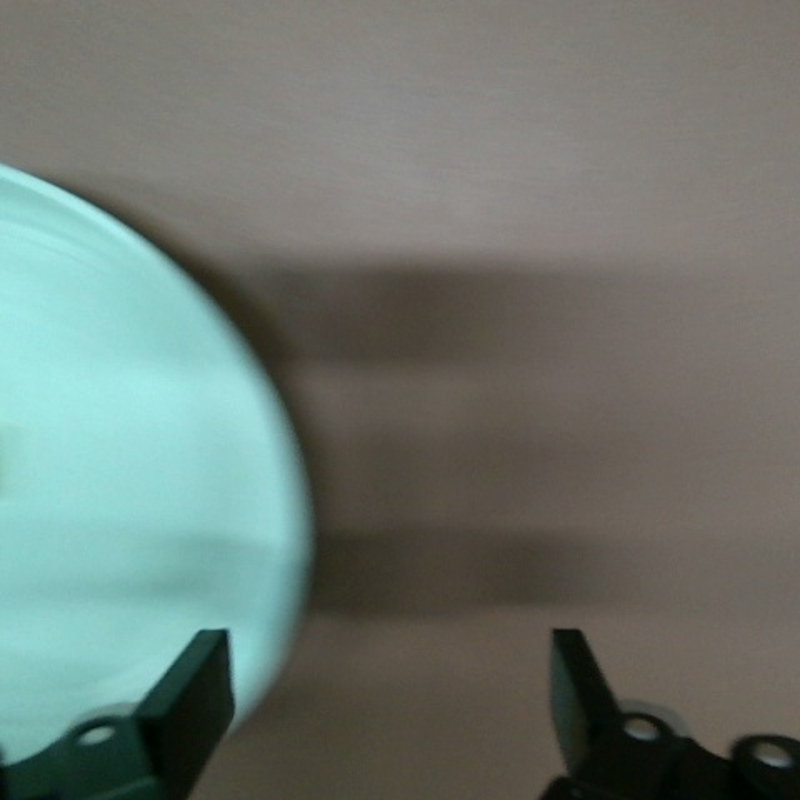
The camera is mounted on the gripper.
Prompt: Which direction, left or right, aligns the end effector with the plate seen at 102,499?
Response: left

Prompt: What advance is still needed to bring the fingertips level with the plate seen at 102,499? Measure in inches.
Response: 1.6 in

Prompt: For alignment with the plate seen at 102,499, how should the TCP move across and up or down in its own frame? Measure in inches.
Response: 3.7 in left and 1.2 in up

